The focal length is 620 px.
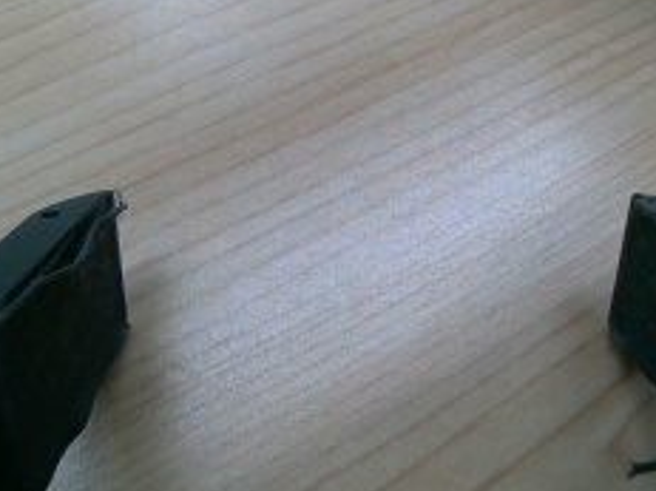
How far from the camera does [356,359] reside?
0.103m

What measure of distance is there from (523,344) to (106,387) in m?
0.069

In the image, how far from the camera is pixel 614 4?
134 mm

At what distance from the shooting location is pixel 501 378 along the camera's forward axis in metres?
0.102

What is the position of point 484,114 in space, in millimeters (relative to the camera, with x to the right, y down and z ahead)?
(31, -26, 122)

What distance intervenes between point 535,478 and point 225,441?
48 millimetres

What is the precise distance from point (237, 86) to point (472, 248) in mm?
56

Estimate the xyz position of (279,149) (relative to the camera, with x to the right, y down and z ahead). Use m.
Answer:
(-0.009, -0.019, 0.118)

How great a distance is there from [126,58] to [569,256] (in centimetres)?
9.5

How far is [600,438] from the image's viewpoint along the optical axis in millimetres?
99

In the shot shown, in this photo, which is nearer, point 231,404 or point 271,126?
point 231,404

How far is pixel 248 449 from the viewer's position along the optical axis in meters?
0.096

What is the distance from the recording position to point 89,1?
13.1 centimetres

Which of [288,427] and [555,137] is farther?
[555,137]

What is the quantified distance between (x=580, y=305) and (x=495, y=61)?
2.09 inches

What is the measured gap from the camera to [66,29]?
0.418 feet

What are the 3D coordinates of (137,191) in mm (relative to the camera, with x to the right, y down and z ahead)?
(-35, -10, 113)

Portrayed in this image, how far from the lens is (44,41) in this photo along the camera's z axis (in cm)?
12.6

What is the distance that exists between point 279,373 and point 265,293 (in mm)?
14

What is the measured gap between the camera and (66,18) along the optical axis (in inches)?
5.06
